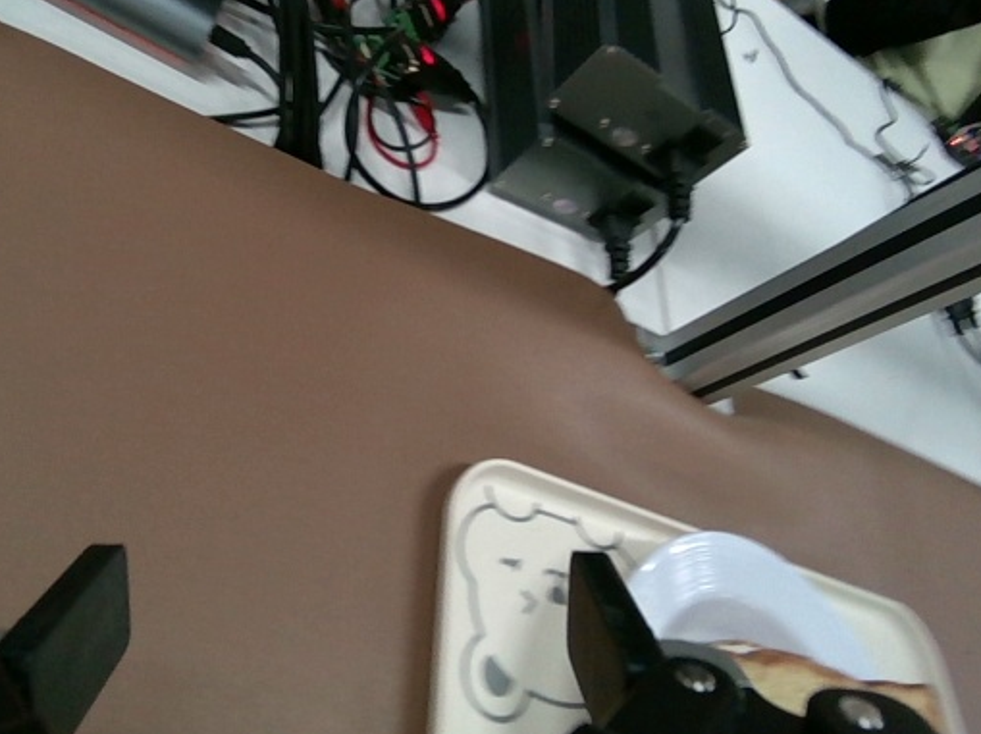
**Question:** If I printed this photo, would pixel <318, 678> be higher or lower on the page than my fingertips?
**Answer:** Pixel <318, 678> is lower in the photo.

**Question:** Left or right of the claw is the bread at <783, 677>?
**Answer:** Right, as far as I can tell.

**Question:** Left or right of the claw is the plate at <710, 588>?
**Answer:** Right, as far as I can tell.

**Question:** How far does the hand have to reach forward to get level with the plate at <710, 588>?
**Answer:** 0.203 m ahead.

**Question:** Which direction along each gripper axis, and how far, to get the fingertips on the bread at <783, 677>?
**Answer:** In the end effector's own frame, reaching the bread at <783, 677> takes a move of 0.172 m to the right, 0.105 m down and 0.139 m forward.

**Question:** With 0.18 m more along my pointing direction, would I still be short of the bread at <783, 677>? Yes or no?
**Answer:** no

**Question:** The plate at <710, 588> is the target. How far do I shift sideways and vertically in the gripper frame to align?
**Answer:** The gripper should go 0.168 m to the right and 0.097 m down.

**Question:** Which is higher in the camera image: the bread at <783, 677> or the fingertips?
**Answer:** In the camera image, the fingertips appear higher than the bread at <783, 677>.

